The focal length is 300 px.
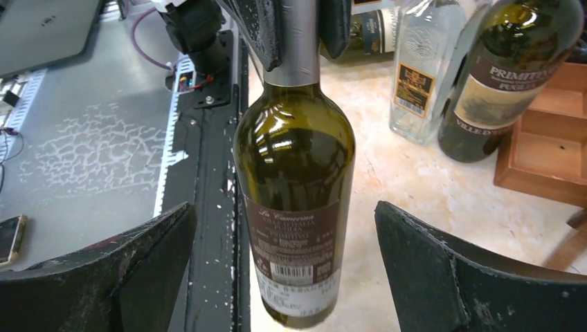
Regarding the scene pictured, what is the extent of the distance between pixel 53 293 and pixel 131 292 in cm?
3.2

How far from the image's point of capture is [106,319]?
0.256 feet

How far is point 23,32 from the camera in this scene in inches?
30.83

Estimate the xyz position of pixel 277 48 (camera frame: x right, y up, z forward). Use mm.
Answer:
(-7, 50, 125)

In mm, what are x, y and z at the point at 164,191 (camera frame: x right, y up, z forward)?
(-203, -36, 467)

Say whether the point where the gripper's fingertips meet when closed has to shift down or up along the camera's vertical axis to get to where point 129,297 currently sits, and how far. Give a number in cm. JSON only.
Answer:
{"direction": "down", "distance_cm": 1.8}

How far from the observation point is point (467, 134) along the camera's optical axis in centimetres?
34.3

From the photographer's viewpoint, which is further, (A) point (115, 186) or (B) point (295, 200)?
(A) point (115, 186)

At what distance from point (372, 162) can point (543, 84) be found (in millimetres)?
206

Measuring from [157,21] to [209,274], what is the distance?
61.5cm

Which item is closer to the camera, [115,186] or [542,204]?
[542,204]

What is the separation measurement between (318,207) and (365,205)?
0.813ft

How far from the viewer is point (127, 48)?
2.221 feet

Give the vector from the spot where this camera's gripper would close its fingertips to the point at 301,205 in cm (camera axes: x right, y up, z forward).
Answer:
(0.8, 0.1, 1.2)

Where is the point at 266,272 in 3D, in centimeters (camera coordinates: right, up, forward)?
(-2.0, -7.5, 21.2)

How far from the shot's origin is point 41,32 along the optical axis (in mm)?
765

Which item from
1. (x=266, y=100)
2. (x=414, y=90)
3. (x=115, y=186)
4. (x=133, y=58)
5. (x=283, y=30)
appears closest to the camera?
(x=283, y=30)

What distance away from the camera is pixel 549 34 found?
0.227 metres

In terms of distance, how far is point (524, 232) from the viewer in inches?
13.52

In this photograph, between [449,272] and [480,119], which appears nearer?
[449,272]

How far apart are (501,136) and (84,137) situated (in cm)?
67.3

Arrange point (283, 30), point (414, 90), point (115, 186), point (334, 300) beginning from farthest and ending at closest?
point (115, 186), point (414, 90), point (334, 300), point (283, 30)

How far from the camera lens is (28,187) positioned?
0.529 m

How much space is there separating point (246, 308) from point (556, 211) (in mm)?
386

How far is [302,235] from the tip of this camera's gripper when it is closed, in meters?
0.035

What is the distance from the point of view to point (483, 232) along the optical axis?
352 millimetres

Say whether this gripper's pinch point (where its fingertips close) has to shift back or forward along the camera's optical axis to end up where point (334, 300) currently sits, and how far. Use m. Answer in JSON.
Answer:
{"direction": "forward", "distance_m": 0.095}
